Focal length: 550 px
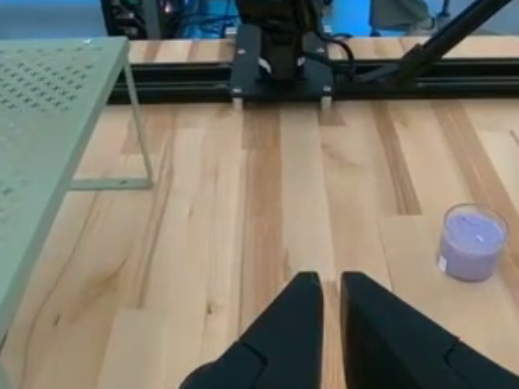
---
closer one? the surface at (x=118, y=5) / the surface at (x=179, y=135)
The surface at (x=179, y=135).

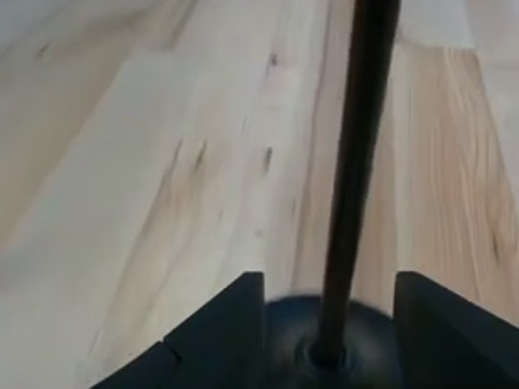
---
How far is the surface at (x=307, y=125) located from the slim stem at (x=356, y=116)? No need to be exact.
16cm.

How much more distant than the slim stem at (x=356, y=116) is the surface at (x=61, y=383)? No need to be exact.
7cm.

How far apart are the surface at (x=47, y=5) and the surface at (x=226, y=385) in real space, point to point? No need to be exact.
31cm.

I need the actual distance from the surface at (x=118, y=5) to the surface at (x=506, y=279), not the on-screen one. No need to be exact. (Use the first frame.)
244cm.

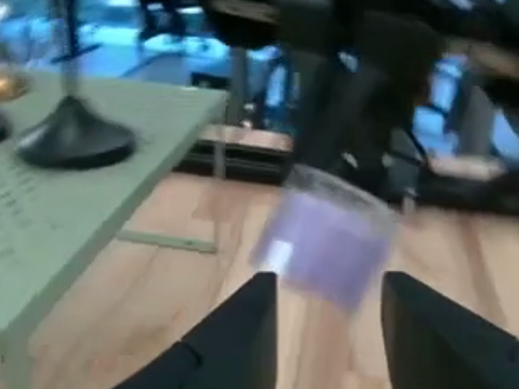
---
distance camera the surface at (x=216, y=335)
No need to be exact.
8cm.

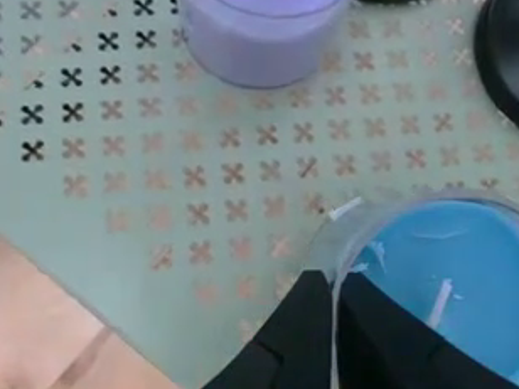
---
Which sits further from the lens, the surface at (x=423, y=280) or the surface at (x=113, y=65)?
The surface at (x=113, y=65).

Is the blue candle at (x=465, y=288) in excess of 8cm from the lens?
Yep.

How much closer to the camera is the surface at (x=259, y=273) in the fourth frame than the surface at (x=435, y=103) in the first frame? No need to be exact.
51cm.

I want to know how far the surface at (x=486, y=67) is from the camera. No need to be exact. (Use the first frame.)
69cm.

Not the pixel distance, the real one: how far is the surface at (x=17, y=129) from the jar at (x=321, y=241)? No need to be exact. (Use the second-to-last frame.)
25cm.

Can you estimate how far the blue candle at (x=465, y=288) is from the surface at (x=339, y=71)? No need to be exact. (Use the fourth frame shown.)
8cm.

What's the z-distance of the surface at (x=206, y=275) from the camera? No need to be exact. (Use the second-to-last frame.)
49cm.

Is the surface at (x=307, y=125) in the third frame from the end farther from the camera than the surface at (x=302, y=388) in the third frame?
Nope.

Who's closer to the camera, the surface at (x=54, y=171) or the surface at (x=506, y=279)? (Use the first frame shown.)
The surface at (x=54, y=171).

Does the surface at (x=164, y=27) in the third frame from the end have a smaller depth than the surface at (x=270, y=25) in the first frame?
Yep.

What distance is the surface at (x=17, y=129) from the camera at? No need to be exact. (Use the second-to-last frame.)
36cm.

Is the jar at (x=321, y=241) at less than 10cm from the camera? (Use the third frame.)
Nope.

